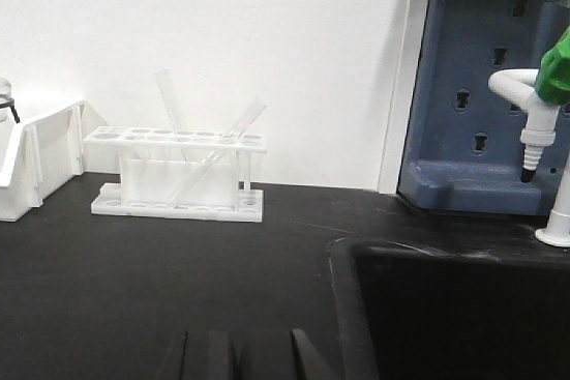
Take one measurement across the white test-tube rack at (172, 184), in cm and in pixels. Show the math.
Actual size ≈ 10.7 cm
Opposite edges: (171, 218), (176, 132)
Size in pixels = √((176 − 171)² + (218 − 132)²) = 86 px
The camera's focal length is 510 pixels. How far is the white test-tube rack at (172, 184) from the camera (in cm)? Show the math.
Distance = focal length × actual size ÷ size in pixels = 510 × 10.7 ÷ 86 = 63.5 cm
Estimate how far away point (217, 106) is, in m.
0.75
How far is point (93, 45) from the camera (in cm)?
72.7
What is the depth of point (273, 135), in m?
0.76
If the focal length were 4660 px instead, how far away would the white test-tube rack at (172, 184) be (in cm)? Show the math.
Distance = focal length × actual size ÷ size in pixels = 4660 × 10.7 ÷ 86 = 579.8 cm
